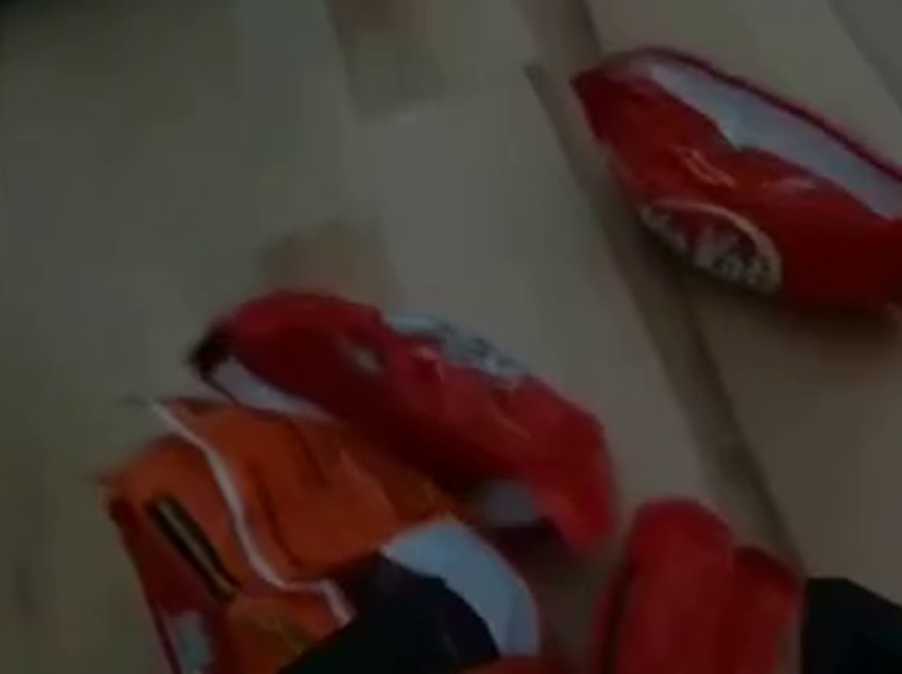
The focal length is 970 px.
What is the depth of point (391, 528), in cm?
14.4
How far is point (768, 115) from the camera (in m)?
0.184
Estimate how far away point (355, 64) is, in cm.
24.0
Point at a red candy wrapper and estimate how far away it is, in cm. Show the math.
Pixel: (780, 205)
Edges: (719, 274), (802, 108)
Apparent size = sqrt((802 - 719)^2 + (274 - 108)^2) = 186 px
Real size ≈ 3.6 cm
Depth = focal length * real size / apparent size = 970 * 3.6 / 186 = 18.8 cm
